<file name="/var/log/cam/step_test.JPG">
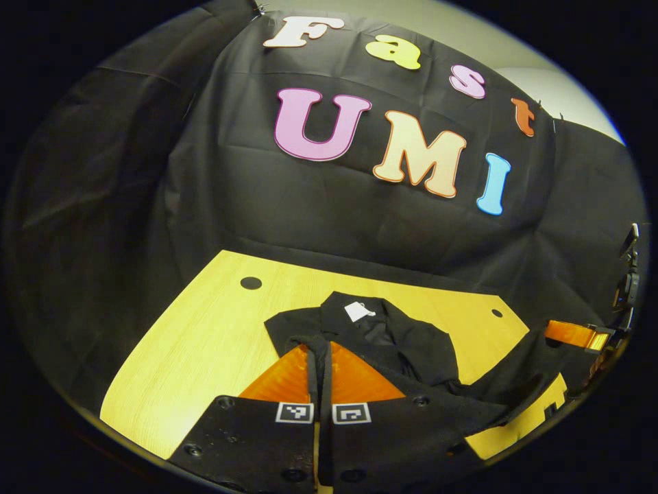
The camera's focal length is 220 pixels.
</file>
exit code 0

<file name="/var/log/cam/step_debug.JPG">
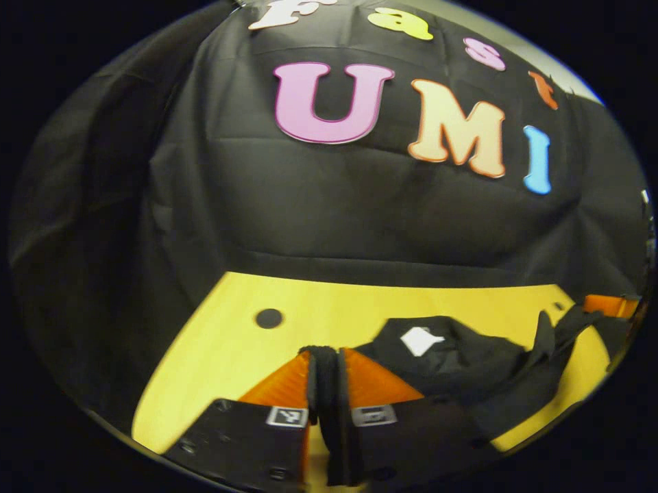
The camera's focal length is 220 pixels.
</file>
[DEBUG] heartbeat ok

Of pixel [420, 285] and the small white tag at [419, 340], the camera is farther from pixel [420, 285].
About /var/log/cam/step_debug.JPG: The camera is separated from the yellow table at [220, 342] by 26 cm.
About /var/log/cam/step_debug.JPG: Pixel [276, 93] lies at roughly 42 cm from the camera.
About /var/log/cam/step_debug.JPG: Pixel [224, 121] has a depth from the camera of 45 cm.
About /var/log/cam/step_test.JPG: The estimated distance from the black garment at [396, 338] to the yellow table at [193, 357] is 35 cm.
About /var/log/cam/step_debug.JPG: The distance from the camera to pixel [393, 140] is 46 cm.
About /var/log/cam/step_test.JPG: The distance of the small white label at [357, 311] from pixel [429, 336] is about 17 cm.
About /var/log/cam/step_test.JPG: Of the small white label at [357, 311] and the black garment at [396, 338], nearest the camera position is the black garment.
